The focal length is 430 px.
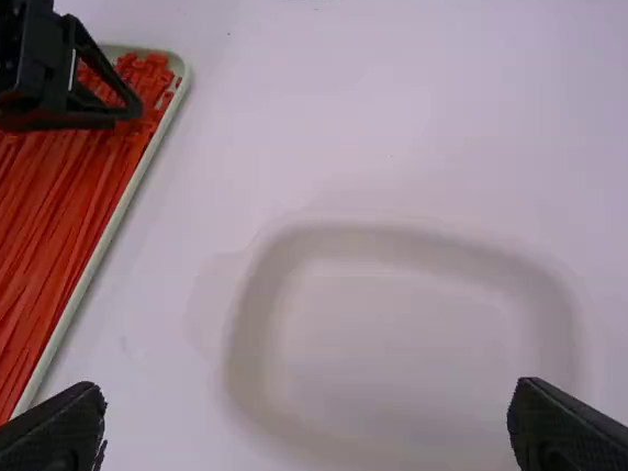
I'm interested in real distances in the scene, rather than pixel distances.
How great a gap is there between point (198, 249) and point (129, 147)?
10.8 cm

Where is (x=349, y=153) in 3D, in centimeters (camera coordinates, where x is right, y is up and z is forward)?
(2.7, 6.2, 32.7)

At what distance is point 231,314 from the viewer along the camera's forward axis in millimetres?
284

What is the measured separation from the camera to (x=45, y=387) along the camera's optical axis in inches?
10.98

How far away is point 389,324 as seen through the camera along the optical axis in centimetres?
26.5

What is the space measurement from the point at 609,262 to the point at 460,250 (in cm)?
9.7

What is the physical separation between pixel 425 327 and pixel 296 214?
118 millimetres

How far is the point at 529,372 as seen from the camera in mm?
238

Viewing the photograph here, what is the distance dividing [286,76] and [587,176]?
243 millimetres

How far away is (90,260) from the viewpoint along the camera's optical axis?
0.303 metres

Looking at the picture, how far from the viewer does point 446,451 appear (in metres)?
0.230

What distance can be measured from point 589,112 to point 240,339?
0.961ft

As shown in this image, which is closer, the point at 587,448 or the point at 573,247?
the point at 587,448

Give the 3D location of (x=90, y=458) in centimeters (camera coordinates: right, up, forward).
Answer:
(-4.7, -4.7, 8.8)

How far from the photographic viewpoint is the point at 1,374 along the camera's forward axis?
0.278m

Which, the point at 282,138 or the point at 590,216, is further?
the point at 282,138

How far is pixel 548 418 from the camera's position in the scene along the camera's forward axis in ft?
0.262

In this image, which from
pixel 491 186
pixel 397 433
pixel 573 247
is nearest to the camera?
pixel 397 433

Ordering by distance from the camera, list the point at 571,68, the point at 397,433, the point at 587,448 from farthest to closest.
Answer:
the point at 571,68 > the point at 397,433 > the point at 587,448

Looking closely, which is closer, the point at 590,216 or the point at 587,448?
the point at 587,448

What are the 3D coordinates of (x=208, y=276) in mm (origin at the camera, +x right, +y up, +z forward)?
(-74, -28, 299)

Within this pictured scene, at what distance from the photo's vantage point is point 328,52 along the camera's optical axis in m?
0.375

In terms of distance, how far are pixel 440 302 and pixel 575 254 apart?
91 mm
